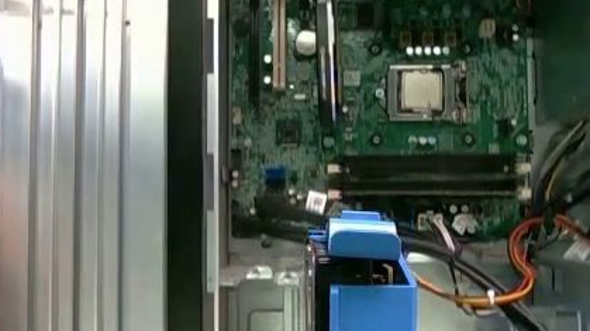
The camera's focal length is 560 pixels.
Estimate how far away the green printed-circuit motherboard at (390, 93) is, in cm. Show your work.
Actual size ~ 24.5 cm
Endpoints: (230, 84), (528, 102)
Apparent size = sqrt((528 - 230)**2 + (102 - 84)**2) = 299 px
Depth = focal length * actual size / apparent size = 560 * 24.5 / 299 = 45.9 cm
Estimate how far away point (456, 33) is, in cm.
45.5
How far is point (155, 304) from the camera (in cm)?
47.4
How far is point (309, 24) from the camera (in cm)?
45.6
